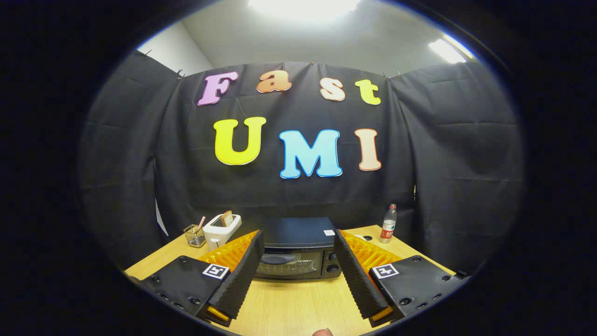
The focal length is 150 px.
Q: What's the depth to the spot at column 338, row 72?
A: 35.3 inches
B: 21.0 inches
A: A
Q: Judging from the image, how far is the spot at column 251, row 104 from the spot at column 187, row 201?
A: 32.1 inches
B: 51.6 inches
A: A
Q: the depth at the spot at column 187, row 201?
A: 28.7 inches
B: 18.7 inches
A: A
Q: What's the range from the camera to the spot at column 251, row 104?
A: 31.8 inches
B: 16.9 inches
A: A
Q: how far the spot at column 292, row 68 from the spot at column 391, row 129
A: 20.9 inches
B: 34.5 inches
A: B
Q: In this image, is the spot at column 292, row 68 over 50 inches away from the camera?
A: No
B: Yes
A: A
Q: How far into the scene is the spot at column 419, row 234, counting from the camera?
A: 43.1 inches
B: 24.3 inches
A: B
